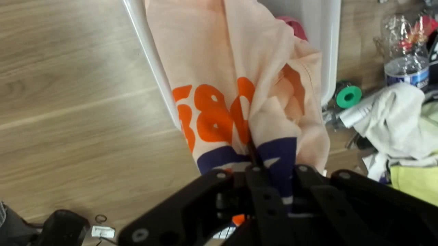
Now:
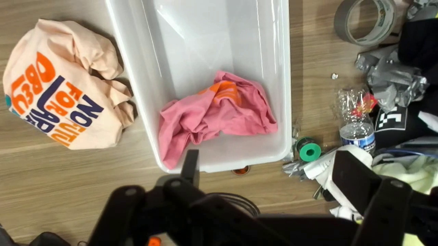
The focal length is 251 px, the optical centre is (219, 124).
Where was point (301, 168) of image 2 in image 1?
[337, 116]
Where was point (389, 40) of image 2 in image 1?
out of view
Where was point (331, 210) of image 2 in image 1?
[364, 159]
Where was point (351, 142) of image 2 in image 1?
[402, 80]
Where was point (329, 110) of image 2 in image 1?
[372, 44]
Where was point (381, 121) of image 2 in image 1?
[435, 51]
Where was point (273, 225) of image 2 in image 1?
on the gripper
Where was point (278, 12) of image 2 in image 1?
out of view
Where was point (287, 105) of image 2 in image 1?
[332, 38]
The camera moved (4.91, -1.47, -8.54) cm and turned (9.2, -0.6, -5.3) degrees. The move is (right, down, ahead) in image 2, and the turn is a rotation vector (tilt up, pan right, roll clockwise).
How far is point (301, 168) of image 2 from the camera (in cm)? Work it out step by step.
Match in image 1: (337, 116)
Lens distortion: small
Without the rotation = (337, 116) rotated by (-9.2, 0.6, 5.3) degrees = (340, 168)
Shift in x = 340 - 301 = 39 px
Pixels from centre = 340 - 219 = 121 px
Depth = (focal length * move right - pixels from centre * move ahead) / shift = (251 * 4.91 - 121 * (-8.54)) / 39 = (1232.41 - (-1033.34)) / 39 = 2265.75 / 39 = 58.1 cm
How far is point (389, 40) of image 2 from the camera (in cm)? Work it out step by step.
Match in image 1: out of view, so can't triangulate
Depth: about 47.9 cm
